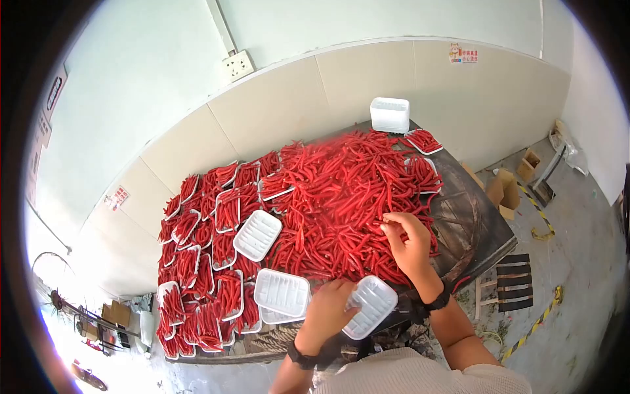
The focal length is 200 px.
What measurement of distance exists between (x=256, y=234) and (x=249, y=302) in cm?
18.5

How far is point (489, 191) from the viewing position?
3.907ft

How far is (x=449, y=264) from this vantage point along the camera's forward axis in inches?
16.09

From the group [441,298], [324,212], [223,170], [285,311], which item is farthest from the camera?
[223,170]

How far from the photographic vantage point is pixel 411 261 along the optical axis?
1.027 ft

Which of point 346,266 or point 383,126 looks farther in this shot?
point 383,126

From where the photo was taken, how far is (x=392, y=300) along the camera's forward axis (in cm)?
38.2

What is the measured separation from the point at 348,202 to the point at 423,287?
0.266 meters

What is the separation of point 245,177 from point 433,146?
65.1 centimetres

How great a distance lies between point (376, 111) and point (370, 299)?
58.8cm

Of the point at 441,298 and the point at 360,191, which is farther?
the point at 360,191

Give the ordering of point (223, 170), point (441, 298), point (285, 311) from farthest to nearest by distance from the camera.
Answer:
1. point (223, 170)
2. point (285, 311)
3. point (441, 298)

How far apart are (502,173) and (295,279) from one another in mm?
1471

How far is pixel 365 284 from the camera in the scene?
422 mm

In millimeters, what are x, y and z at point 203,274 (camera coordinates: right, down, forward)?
(-370, 188, 467)

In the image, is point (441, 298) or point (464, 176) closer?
point (441, 298)

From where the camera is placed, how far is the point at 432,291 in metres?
0.310

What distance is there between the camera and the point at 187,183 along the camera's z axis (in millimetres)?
643

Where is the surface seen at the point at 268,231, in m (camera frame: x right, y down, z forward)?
(-0.179, 0.064, 0.540)

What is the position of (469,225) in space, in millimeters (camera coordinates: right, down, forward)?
(357, 45, 442)

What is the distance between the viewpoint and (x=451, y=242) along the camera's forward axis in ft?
1.425

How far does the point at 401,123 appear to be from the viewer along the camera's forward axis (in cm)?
64.6

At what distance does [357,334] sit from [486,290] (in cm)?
114.3
